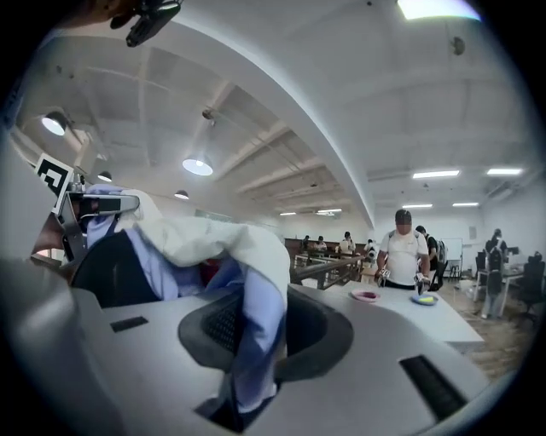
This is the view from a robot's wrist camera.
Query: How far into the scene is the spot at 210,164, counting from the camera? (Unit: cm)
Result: approx. 184.4 cm
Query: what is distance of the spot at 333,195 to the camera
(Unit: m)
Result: approx. 5.746 m
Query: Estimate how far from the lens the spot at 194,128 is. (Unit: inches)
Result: approx. 103.5 in
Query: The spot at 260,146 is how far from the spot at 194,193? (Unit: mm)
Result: approx. 4080 mm
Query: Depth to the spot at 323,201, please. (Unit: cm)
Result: approx. 621.6 cm
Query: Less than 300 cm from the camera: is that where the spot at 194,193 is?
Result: no
